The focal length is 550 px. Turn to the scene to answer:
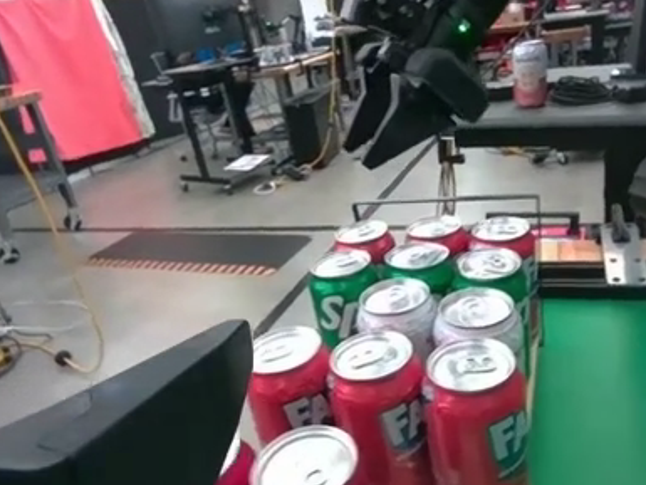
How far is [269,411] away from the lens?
14.65 inches

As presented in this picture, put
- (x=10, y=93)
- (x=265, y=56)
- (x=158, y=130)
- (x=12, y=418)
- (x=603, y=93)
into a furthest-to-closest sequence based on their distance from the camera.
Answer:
(x=158, y=130) → (x=265, y=56) → (x=10, y=93) → (x=12, y=418) → (x=603, y=93)

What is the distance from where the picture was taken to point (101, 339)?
8.628ft

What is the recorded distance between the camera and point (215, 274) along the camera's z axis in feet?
9.998

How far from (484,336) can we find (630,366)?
271 millimetres

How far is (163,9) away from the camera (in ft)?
12.572

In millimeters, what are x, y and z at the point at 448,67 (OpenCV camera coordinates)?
(88, -122, 370)

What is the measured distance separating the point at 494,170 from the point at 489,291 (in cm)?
329.4

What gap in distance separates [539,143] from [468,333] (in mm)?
726

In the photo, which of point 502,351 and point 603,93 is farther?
point 603,93

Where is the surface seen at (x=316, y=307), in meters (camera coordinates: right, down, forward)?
(-0.004, 0.060, 0.502)

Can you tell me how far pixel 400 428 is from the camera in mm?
344

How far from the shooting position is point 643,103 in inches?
36.68

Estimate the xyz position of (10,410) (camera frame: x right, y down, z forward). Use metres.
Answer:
(-1.189, 0.649, 2.275)

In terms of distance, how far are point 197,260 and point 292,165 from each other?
1596 mm

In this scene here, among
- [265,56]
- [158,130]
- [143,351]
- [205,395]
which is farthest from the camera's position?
[158,130]

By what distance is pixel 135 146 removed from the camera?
5652 millimetres

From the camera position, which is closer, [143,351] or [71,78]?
[143,351]

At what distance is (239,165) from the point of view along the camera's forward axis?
4.508 m

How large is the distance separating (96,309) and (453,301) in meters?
2.826

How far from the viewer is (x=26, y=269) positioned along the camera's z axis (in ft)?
11.889

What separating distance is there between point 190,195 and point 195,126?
53.1 cm

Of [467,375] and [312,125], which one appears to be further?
[312,125]
